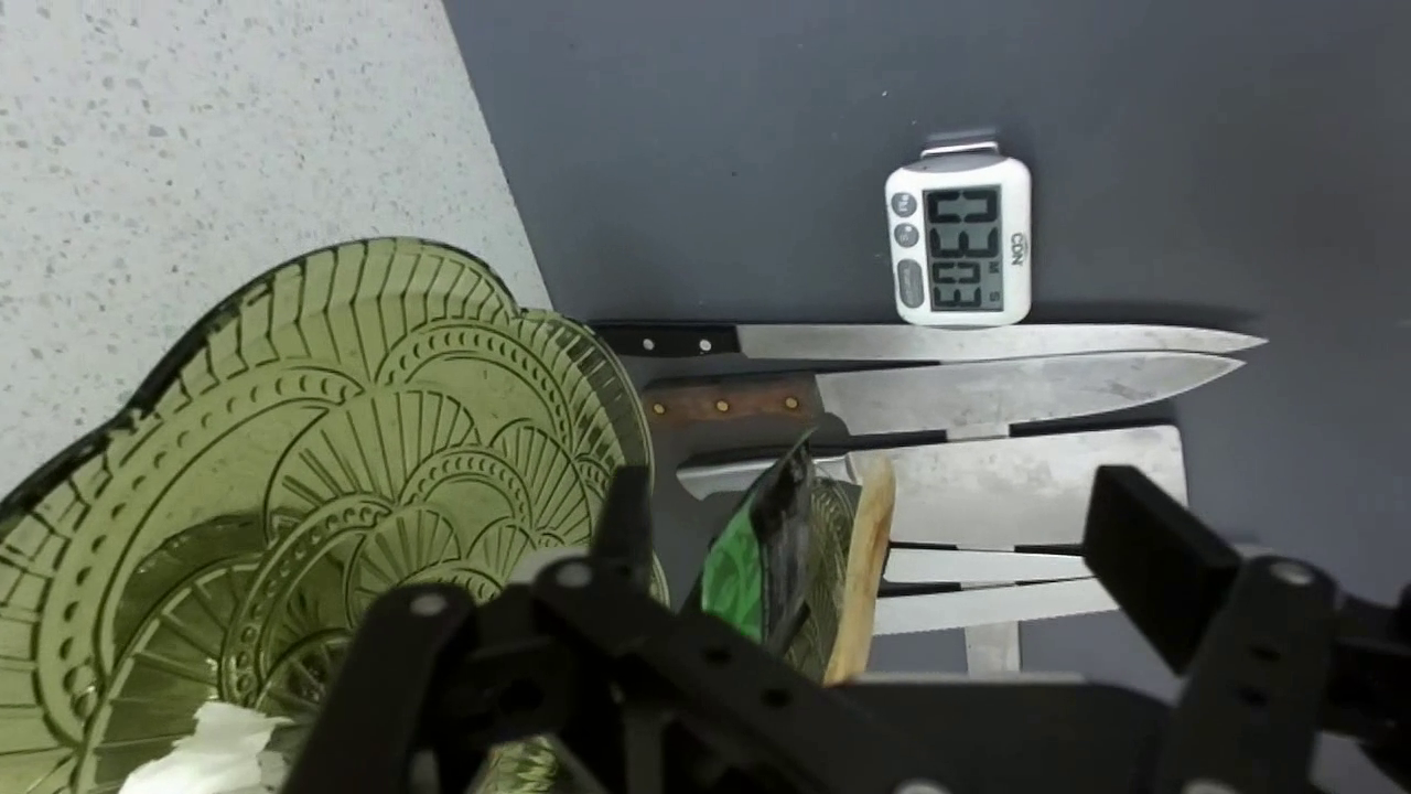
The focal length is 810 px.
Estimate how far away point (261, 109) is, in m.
0.33
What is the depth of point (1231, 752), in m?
0.07
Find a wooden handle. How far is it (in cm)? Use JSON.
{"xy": [776, 395], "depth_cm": 46.8}
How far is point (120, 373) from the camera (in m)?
0.28
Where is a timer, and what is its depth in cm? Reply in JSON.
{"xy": [957, 194], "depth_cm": 35.8}
